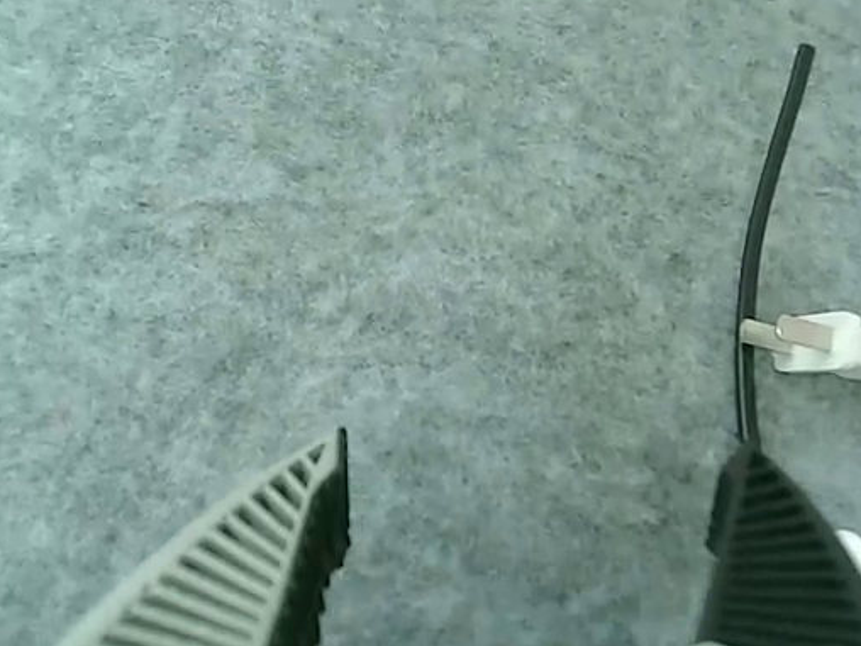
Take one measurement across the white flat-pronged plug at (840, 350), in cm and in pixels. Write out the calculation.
Real span ~ 1.6 cm
Edge pixels: (838, 375), (845, 313)
Span in pixels = sqrt((845 - 838)**2 + (375 - 313)**2) = 62 px
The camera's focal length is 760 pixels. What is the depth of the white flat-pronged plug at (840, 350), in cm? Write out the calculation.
Depth = focal length * real span / span in pixels = 760 * 1.6 / 62 = 19.6 cm
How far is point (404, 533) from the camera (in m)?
0.169
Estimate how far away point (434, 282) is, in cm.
19.9
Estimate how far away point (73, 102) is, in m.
0.204
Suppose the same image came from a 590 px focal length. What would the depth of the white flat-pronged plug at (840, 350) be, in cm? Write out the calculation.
Depth = focal length * real span / span in pixels = 590 * 1.6 / 62 = 15.2 cm
